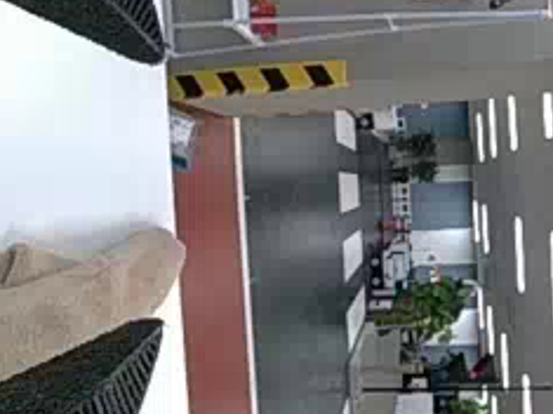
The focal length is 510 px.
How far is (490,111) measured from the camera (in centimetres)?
924.6

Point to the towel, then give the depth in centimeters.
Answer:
(43, 318), 34.1 centimeters

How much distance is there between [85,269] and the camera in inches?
15.38

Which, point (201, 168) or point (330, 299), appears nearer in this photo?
point (201, 168)

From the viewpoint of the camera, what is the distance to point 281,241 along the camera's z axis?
4037mm

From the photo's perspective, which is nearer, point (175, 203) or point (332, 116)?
point (175, 203)

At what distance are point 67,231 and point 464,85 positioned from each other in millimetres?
2162

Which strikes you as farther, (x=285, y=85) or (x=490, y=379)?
(x=490, y=379)

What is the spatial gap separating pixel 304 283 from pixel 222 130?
7.010ft

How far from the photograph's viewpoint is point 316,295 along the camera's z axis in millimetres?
5161

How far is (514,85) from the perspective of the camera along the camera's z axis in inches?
89.83

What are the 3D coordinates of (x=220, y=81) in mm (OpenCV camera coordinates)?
(-231, -535, 2215)

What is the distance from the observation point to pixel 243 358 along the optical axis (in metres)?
3.14

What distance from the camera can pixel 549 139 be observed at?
19.304ft

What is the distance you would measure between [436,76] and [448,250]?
9.19 m

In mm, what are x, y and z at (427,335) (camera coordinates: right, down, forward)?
(2617, 2241, 8641)

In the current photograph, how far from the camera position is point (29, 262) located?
1.196ft

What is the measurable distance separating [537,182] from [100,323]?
726.7cm
